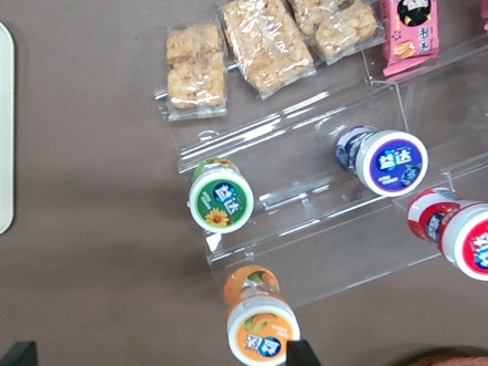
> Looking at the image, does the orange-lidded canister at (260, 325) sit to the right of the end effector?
Yes
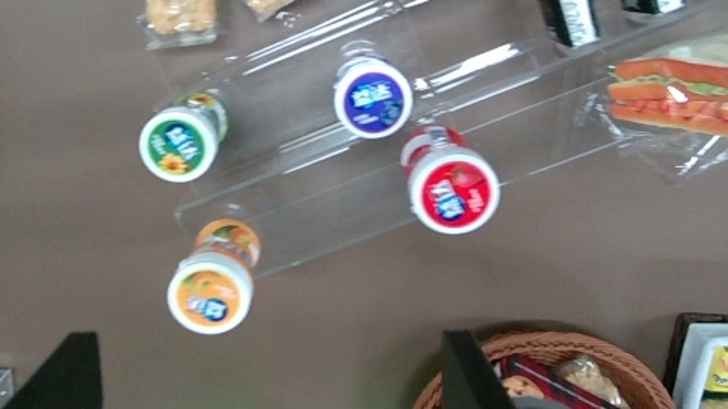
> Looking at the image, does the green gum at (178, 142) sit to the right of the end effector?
No
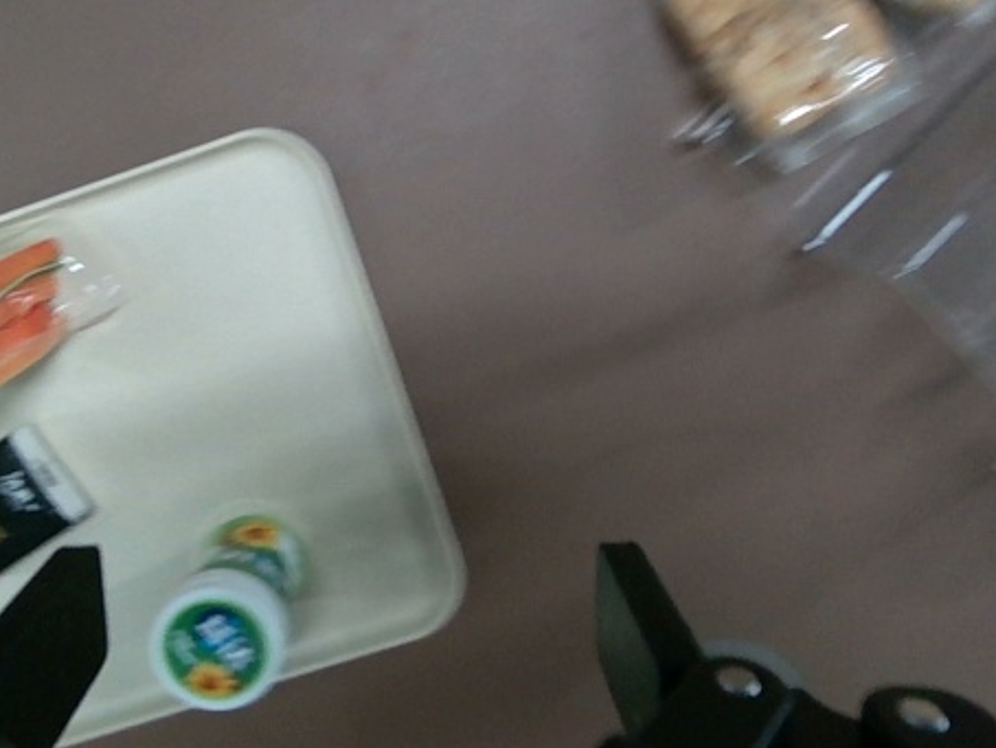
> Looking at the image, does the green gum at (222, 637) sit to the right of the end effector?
No
